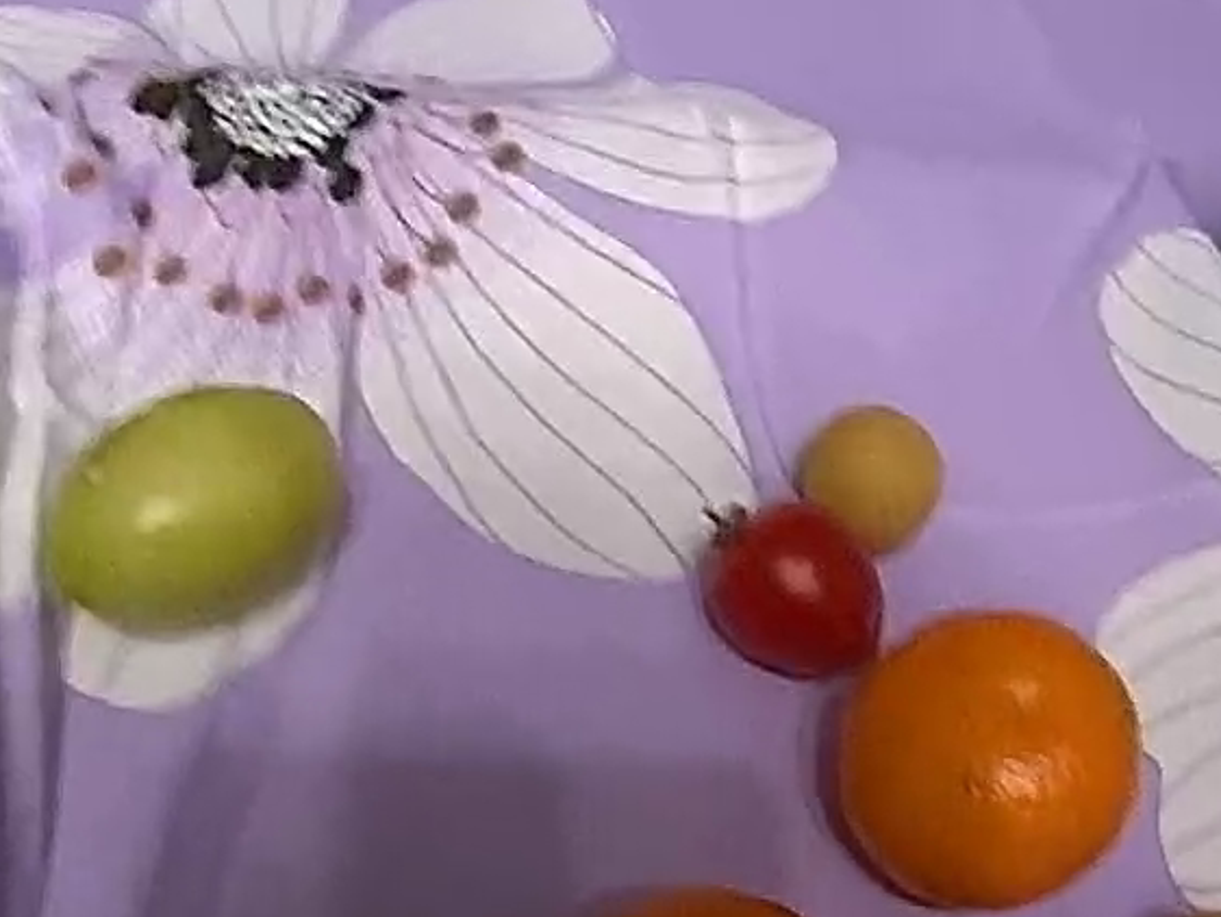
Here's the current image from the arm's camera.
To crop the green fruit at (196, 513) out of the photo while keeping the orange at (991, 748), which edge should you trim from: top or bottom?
top
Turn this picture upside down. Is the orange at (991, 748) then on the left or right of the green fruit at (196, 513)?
left
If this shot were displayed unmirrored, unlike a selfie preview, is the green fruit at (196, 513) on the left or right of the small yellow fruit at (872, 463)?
left
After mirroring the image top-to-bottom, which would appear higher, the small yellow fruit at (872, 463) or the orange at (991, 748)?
the orange
